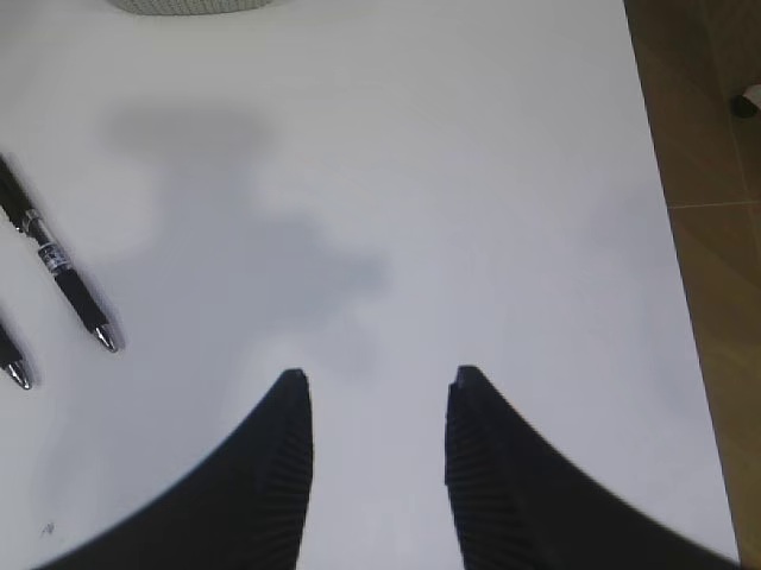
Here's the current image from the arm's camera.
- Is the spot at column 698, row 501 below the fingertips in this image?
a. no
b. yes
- b
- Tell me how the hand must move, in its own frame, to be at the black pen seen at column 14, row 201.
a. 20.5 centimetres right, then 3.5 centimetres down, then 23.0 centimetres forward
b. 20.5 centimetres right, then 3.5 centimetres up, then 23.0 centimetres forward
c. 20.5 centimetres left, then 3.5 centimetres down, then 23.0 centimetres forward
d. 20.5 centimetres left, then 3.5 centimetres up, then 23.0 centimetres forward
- c
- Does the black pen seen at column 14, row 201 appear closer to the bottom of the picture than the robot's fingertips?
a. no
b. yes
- a
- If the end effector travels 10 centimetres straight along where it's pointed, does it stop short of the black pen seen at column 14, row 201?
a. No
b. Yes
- b
